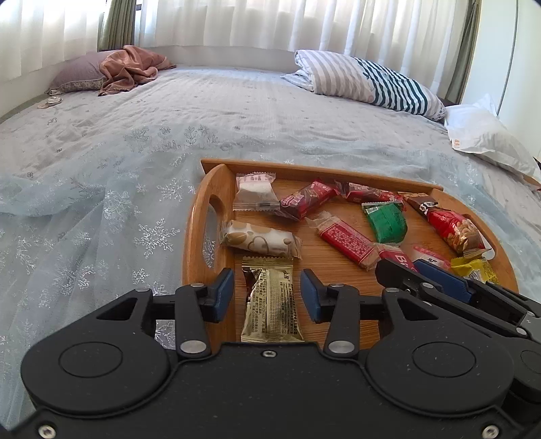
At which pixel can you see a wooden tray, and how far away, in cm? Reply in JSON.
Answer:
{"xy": [189, 236], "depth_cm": 16.9}

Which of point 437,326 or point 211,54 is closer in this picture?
point 437,326

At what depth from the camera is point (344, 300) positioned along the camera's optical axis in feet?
0.286

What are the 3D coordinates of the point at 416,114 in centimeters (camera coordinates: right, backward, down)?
(79.6, -112.6, -53.0)

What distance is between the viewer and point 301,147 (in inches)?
16.10

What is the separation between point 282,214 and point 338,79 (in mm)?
975

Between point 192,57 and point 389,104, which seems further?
point 192,57

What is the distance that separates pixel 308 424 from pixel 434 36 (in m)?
2.054

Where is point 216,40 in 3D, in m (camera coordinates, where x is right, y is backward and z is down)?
(-0.312, -1.224, -1.022)

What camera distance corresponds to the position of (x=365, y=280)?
0.661 ft

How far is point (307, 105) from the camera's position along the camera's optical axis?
2.413 ft

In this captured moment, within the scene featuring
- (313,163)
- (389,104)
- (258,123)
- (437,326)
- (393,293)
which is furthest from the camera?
(389,104)

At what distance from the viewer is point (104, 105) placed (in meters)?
0.536

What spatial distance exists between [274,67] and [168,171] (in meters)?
1.367

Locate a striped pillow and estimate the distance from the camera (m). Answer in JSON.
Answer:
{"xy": [365, 81], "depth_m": 1.013}

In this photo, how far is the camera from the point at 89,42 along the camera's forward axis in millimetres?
790

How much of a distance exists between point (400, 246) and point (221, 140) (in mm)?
280

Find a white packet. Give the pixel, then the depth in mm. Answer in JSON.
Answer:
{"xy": [254, 192], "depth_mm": 251}

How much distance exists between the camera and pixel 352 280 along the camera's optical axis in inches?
7.89

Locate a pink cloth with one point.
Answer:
(132, 68)

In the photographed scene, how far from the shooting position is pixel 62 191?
20.1 cm

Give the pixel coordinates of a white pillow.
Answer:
(484, 135)

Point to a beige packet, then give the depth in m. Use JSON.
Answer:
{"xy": [260, 238], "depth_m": 0.201}
